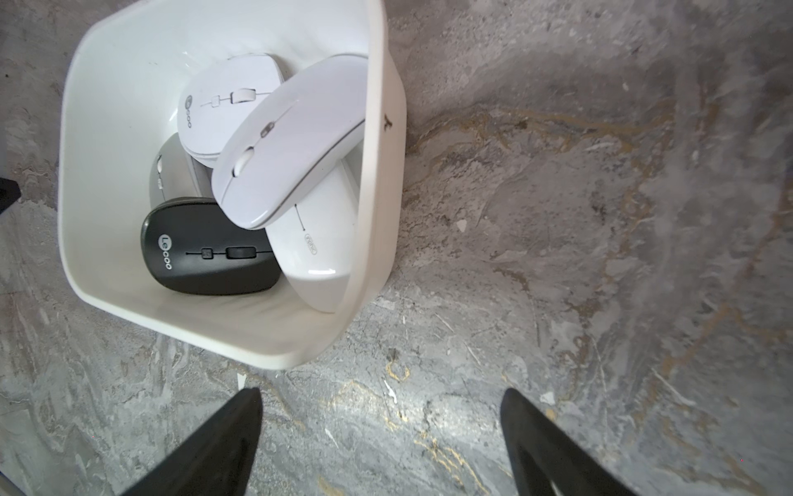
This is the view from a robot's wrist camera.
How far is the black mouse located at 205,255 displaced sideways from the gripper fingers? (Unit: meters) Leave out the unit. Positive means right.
-0.110

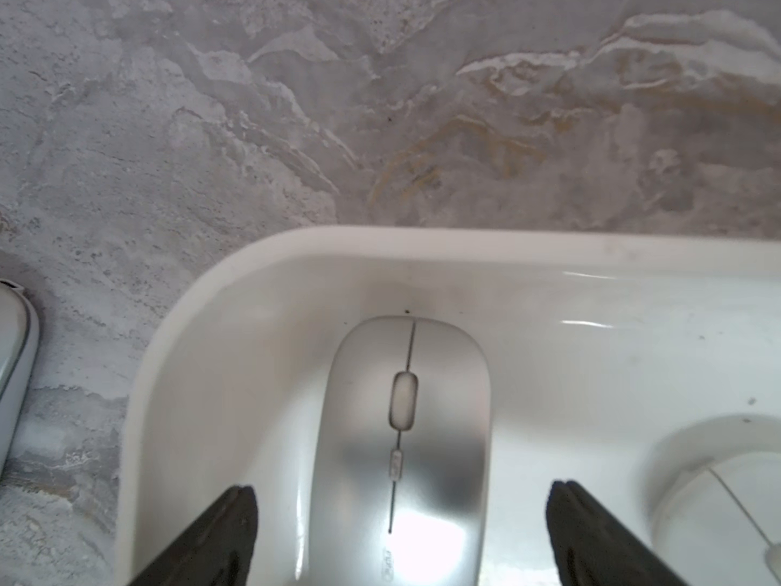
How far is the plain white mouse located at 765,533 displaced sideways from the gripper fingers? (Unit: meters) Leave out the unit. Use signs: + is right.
0.099

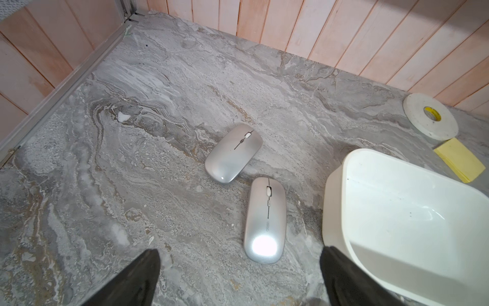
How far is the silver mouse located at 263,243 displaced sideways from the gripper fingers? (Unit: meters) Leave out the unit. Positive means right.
0.030

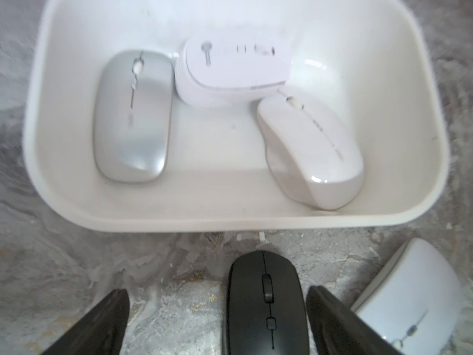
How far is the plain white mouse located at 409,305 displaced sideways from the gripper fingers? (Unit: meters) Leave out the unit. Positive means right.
0.139

